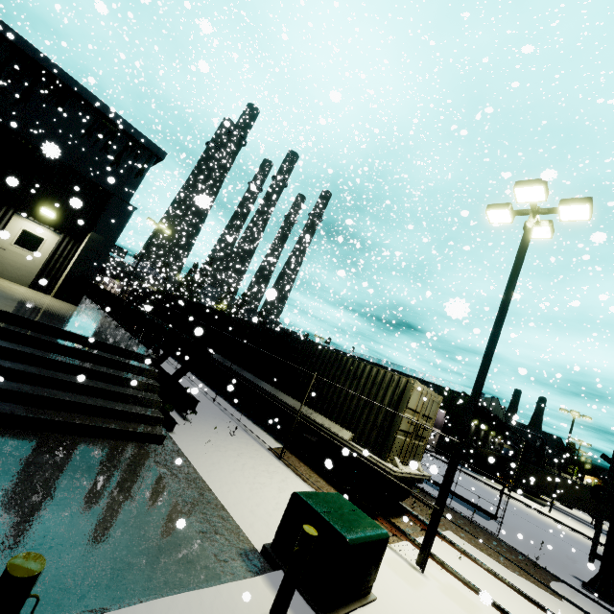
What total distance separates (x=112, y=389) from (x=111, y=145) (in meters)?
27.5

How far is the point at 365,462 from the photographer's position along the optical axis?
9547 millimetres

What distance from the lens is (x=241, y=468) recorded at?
8461 millimetres

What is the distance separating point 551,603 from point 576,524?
31.3 m

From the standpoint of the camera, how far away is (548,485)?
35656 millimetres

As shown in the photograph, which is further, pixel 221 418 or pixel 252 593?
pixel 221 418

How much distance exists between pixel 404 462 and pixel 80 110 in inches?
1312

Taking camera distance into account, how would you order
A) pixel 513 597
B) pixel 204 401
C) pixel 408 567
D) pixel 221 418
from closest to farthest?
pixel 408 567, pixel 513 597, pixel 221 418, pixel 204 401

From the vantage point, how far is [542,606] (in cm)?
767

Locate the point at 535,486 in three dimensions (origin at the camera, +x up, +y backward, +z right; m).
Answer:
(-21.26, -36.28, 27.04)

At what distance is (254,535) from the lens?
5.77 meters

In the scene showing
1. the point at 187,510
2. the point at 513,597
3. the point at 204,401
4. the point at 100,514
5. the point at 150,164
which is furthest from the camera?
the point at 150,164

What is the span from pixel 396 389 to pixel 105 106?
1212 inches

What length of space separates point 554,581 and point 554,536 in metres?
11.0

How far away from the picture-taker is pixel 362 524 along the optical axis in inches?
207

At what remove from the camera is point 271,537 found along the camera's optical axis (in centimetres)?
594

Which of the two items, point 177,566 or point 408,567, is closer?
point 177,566

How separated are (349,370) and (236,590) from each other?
7.87 meters

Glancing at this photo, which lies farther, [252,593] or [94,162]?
[94,162]

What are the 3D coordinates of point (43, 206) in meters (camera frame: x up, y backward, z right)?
(3.92, -12.01, -10.30)

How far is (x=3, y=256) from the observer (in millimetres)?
11602

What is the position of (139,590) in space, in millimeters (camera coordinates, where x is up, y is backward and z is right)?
(-3328, -3604, -1965)

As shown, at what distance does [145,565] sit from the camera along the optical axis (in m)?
3.97
